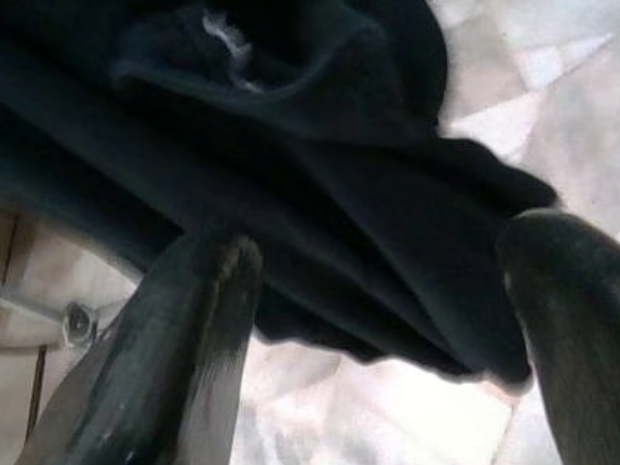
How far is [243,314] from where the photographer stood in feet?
0.28

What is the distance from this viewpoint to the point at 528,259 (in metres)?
0.09

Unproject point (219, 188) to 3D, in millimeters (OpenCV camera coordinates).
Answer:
(-22, -11, 149)

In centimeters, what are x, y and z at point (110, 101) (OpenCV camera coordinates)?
(-4.6, -3.0, 14.1)

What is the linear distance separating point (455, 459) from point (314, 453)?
0.729ft

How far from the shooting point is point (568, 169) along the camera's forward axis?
90.8 cm

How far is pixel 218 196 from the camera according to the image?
14.9 cm

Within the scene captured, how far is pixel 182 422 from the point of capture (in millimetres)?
60

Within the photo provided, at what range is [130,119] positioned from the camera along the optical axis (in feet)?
0.47

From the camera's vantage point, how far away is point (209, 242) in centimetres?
8.1

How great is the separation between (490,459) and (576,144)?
0.50 m

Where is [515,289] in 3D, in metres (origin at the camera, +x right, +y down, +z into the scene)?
(0.032, 0.009, 0.093)

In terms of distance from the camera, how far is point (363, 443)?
0.85m

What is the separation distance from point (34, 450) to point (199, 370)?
1.7 centimetres

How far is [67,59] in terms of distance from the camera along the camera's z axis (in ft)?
0.44

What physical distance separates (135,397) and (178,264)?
0.02m
